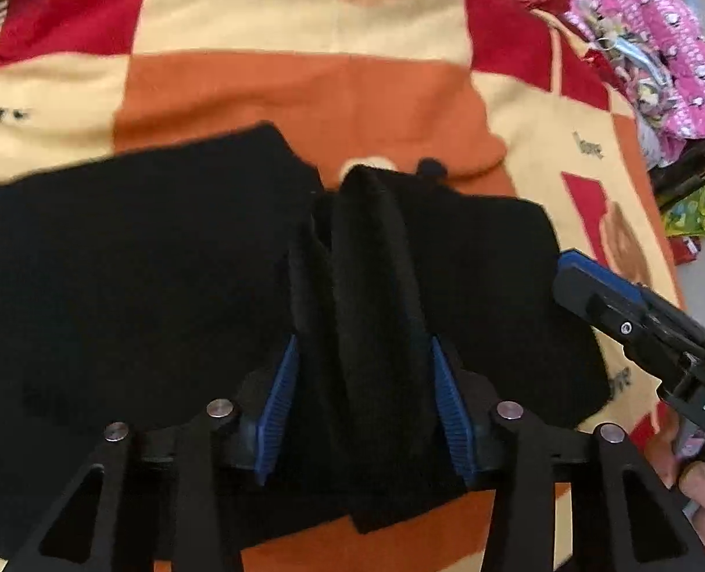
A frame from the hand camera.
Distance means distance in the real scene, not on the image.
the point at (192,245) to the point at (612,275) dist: 0.201 m
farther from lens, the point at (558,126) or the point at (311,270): the point at (558,126)
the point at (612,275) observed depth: 0.156 m
